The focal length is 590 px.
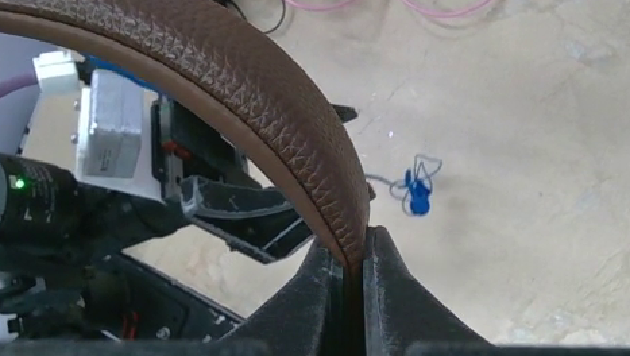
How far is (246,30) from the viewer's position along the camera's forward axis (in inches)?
4.61

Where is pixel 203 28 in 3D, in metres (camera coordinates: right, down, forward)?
(-0.021, -0.028, 0.111)

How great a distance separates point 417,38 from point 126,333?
17.59 inches

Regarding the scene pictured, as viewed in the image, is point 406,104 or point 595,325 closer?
point 595,325

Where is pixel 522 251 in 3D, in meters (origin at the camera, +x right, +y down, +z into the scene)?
(0.184, 0.065, 0.504)

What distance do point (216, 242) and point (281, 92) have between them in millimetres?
552

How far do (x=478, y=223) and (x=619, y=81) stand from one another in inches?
6.82

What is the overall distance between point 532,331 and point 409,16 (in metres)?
0.319

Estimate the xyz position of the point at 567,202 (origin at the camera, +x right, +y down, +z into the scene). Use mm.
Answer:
(219, 22, 492)

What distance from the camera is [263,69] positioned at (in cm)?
11.3

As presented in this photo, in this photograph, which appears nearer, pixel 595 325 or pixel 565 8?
pixel 595 325

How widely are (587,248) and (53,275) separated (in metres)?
0.411

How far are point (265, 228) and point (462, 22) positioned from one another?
0.315 meters

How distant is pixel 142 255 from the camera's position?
2.270 feet

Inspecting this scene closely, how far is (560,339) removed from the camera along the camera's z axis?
0.482 metres

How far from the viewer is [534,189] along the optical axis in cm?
50.6

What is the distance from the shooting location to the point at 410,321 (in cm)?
8.5

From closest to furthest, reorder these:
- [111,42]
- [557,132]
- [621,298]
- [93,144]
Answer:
[111,42], [93,144], [621,298], [557,132]

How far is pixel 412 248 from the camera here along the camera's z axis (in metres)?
0.550

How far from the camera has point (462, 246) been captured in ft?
1.734

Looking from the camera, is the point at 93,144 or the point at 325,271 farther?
the point at 93,144

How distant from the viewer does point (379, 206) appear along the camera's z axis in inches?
22.39

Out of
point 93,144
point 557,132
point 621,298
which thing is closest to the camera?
point 93,144
